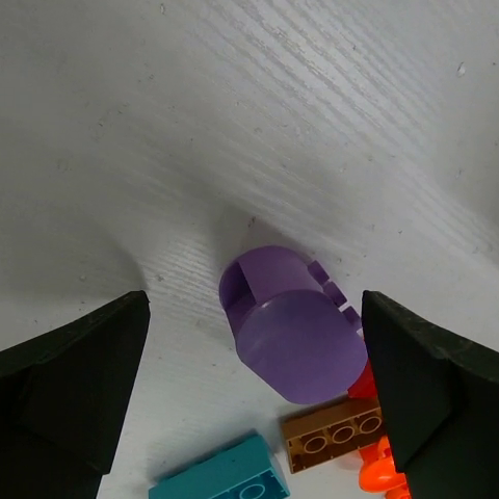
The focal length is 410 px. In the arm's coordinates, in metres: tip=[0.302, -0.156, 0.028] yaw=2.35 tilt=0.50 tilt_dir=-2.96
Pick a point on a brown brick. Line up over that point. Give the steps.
Brown brick: pixel (333, 443)
Where the gripper would land: (252, 299)
Error right in the image: about 0.047 m
Error up in the image: about -0.114 m
Image right, in the arm's axes = (cos(yaw), sin(yaw)) = (cos(2.35), sin(2.35)) = (-0.703, 0.711)
Image up, in the arm's axes = (-sin(yaw), cos(yaw)) = (-0.711, -0.703)
Move = error right * image right + error up * image up = 0.047 * (-0.703, 0.711) + (-0.114) * (-0.711, -0.703) = (0.048, 0.114) m
New position = tip + move = (0.302, -0.156) + (0.048, 0.114) = (0.350, -0.042) m
Length of the move = sqrt(0.048^2 + 0.114^2) = 0.124 m
Lined up before the move (within 0.02 m)? 0.124 >= 0.02, so no
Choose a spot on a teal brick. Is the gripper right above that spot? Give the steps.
Teal brick: pixel (225, 474)
Where the gripper would land: (252, 299)
Error right in the image: about -0.015 m
Error up in the image: about -0.103 m
Image right, in the arm's axes = (cos(yaw), sin(yaw)) = (cos(2.35), sin(2.35)) = (-0.703, 0.711)
Image up, in the arm's axes = (-sin(yaw), cos(yaw)) = (-0.711, -0.703)
Move = error right * image right + error up * image up = -0.015 * (-0.703, 0.711) + (-0.103) * (-0.711, -0.703) = (0.084, 0.062) m
New position = tip + move = (0.302, -0.156) + (0.084, 0.062) = (0.386, -0.094) m
Length of the move = sqrt(0.084^2 + 0.062^2) = 0.104 m
Lined up (within 0.02 m)? 0.104 >= 0.02, so no
